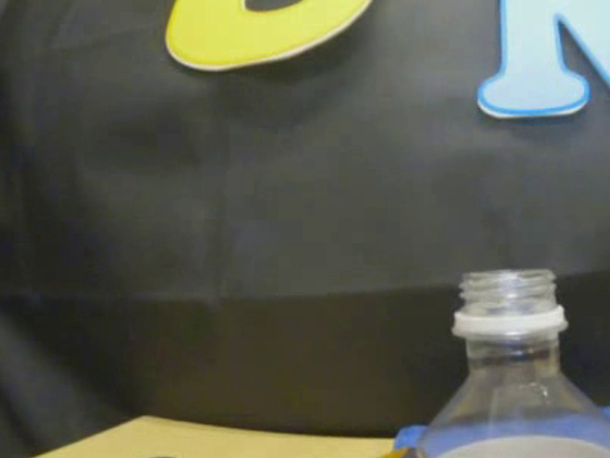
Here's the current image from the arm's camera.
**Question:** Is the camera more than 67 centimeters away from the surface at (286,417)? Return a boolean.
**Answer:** false

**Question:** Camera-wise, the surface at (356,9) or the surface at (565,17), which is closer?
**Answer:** the surface at (565,17)

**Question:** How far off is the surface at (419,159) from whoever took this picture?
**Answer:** ~49.0 centimeters

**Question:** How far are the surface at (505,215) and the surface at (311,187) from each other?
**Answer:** ~21.0 centimeters

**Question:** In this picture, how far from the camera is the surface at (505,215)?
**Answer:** ~45.4 centimeters

